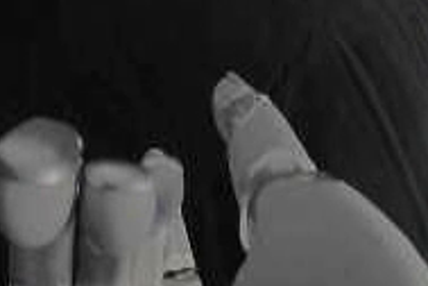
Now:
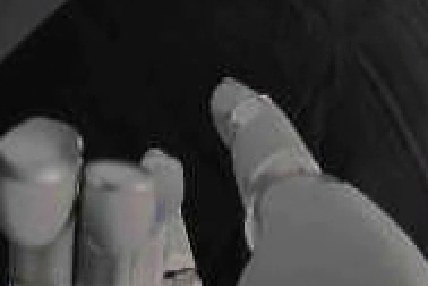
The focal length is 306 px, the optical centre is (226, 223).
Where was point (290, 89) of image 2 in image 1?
[260, 63]
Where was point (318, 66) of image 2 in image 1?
[292, 41]
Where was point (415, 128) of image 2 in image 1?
[390, 110]
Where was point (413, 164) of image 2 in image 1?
[387, 145]
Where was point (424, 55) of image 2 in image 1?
[402, 40]
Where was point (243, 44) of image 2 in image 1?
[216, 13]
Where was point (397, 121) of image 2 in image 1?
[372, 101]
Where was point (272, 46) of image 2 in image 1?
[246, 17]
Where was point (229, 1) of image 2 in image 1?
out of view
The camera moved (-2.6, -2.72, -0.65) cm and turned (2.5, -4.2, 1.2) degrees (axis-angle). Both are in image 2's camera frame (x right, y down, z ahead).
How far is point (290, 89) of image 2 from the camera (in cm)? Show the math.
Match in image 1: (260, 63)
Lens distortion: too large to triangulate
Depth ≈ 78.6 cm
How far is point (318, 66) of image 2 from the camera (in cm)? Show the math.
Match in image 1: (292, 41)
Lens distortion: too large to triangulate
Depth ≈ 84.4 cm
